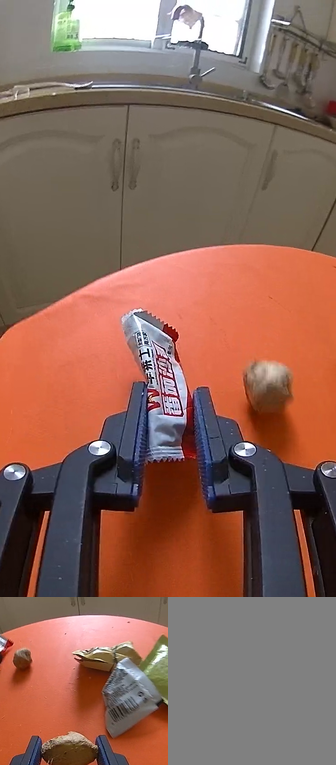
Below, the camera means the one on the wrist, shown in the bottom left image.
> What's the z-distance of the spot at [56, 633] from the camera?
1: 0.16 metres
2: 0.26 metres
2
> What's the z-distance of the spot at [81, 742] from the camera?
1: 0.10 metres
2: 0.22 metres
1
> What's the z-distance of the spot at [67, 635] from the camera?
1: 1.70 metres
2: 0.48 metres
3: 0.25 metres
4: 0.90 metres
3
